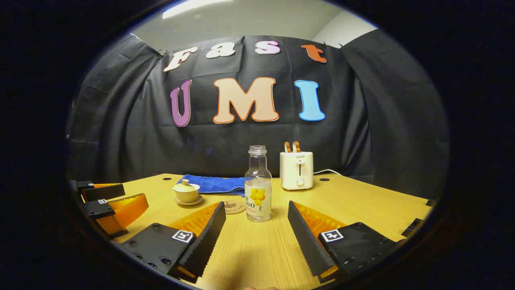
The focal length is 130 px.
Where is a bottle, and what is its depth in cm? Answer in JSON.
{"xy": [258, 176], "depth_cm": 26.0}
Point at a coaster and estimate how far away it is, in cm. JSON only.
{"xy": [235, 206], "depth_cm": 34.1}
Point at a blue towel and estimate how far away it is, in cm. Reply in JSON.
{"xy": [213, 184], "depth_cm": 48.1}
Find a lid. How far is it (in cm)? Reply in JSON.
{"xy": [183, 187], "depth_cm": 32.3}
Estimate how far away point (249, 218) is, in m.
0.265
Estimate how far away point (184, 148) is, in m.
0.707
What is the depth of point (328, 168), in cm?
68.7
